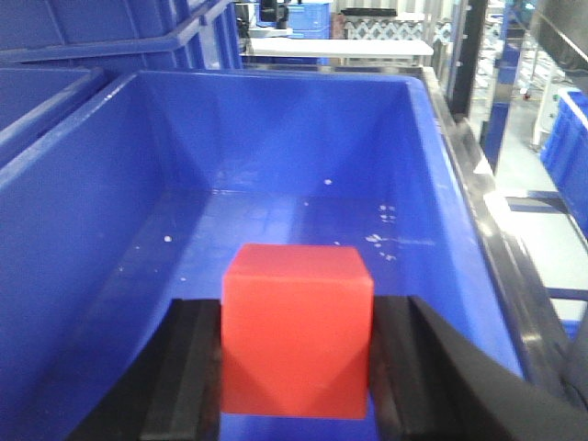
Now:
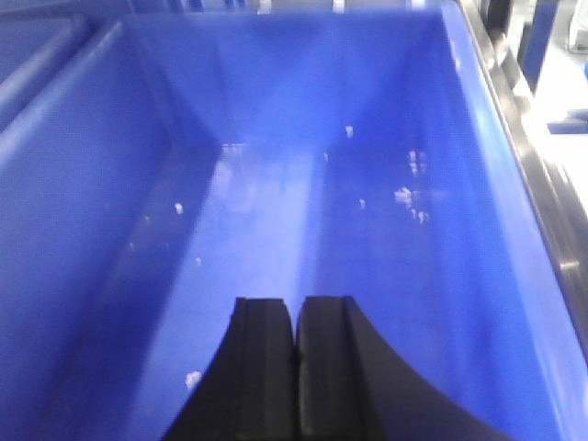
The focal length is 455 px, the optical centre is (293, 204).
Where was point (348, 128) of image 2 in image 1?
[327, 181]
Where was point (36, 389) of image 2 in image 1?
[18, 387]
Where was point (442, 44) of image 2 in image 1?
[408, 109]
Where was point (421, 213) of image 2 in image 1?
[389, 256]
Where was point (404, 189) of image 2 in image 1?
[375, 236]
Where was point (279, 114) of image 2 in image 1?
[267, 163]
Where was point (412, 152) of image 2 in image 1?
[382, 206]
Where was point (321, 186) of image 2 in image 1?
[300, 229]
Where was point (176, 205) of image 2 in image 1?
[166, 237]
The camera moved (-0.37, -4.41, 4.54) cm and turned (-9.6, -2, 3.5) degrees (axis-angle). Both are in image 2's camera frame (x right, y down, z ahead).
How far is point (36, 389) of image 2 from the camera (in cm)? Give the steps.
Match in image 1: (18, 387)
Lens distortion: small
Without the rotation = (18, 387) rotated by (9.6, 2, -3.5) degrees = (61, 315)
Shift in y = 315 − 389 = -74 px
Pixels from centre = 315 − 204 = 111 px
Depth = (focal length × move down − pixels from centre × move ahead) / shift = (455 × (-4.41) − 111 × 4.54) / (-74) = (-2006.55 − 503.94) / (-74) = -2510.49 / (-74) = 33.9 cm
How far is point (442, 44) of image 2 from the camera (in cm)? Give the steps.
Match in image 1: (408, 109)
Lens distortion: small
Without the rotation = (408, 109) rotated by (9.6, 2, -3.5) degrees = (423, 16)
Shift in y = 16 − 44 = -28 px
Pixels from centre = 16 − 204 = -188 px
Depth = (focal length × move down − pixels from centre × move ahead) / shift = (455 × (-4.41) − (-188) × 4.54) / (-28) = (-2006.55 − (-853.52)) / (-28) = -1153.03 / (-28) = 41.2 cm
